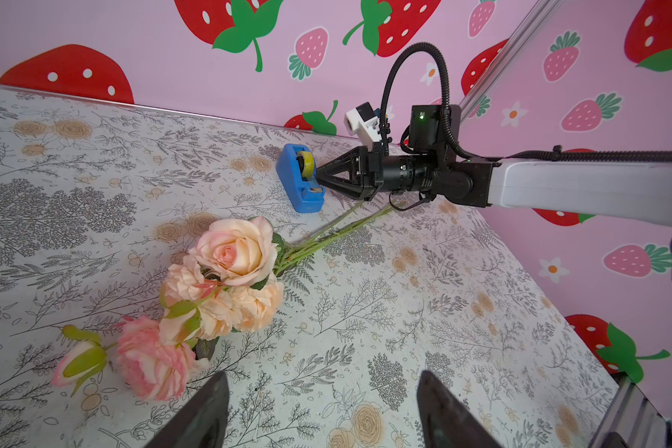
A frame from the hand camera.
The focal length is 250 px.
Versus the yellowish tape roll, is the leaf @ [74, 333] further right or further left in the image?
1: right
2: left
2
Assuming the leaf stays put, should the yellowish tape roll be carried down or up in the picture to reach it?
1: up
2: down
2
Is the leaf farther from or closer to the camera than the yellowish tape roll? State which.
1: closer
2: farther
1
